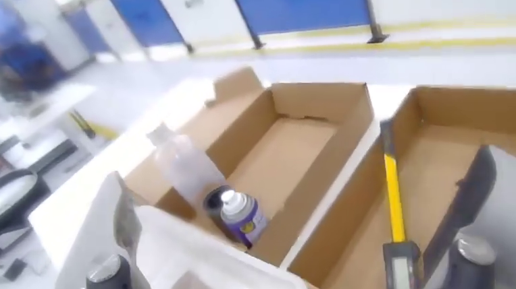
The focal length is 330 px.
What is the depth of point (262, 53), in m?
3.31
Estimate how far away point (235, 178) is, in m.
0.57
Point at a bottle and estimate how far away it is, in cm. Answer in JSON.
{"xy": [182, 164], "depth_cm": 43.9}
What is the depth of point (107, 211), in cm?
10.1
